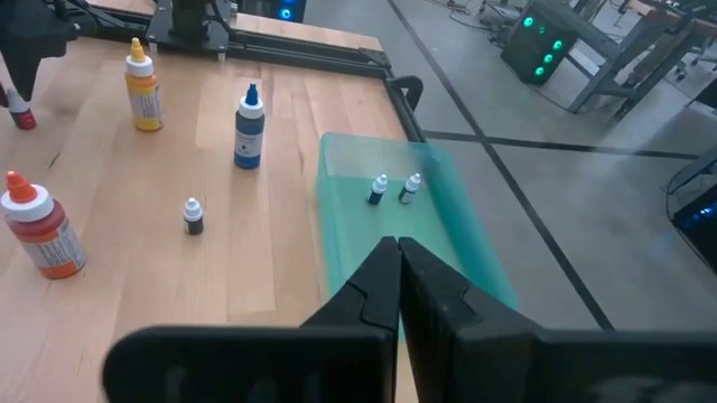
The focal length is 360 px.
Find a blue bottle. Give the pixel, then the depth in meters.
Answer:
(249, 125), 0.435 meters

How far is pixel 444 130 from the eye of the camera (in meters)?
2.408

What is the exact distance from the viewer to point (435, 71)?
3.026m

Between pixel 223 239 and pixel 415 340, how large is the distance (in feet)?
1.165

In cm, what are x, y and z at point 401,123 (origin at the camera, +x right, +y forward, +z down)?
(8.1, 65.5, -13.7)

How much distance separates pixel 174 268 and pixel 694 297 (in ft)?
8.419

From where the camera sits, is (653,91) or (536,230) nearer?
(536,230)

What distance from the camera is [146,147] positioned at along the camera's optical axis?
0.461 meters

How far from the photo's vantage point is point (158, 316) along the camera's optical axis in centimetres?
33.1

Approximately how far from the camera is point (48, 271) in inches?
12.48

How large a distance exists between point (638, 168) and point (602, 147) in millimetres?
296

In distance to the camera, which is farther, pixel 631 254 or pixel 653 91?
pixel 653 91

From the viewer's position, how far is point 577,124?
3.037 meters

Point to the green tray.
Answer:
(443,213)

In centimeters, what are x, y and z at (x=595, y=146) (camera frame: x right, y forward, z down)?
(189.8, 286.0, -42.8)

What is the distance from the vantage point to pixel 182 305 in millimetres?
343

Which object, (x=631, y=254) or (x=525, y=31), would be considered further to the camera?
(x=525, y=31)

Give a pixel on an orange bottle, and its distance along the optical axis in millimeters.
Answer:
(38, 231), 282 millimeters

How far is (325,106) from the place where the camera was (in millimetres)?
629

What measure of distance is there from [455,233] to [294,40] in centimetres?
50.0
